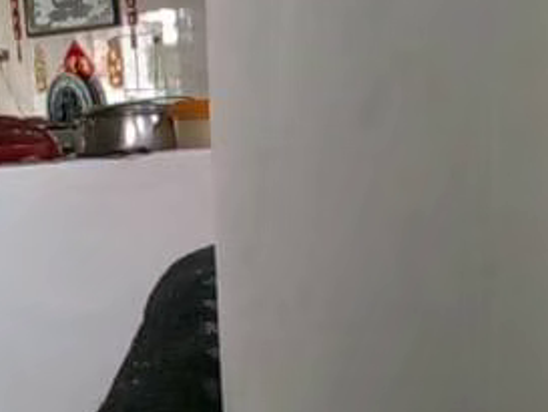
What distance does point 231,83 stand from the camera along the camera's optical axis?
60 mm

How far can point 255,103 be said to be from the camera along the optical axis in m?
0.06

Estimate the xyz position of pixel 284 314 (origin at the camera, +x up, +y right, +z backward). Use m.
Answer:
(-0.008, 0.001, -0.057)

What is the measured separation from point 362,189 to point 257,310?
12mm

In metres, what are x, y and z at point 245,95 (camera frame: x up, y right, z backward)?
(0.008, -0.002, -0.060)

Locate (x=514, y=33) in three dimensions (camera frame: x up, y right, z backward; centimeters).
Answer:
(1.3, 1.8, -5.8)

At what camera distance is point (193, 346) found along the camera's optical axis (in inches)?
2.77

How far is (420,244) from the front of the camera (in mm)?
55

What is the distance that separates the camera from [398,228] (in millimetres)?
55

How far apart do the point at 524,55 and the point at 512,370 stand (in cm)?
2.3

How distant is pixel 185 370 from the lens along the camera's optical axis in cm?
6.9

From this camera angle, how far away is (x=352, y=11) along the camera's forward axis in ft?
0.19

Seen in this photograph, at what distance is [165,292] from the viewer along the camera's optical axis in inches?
3.07

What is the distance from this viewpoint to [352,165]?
5.6 centimetres
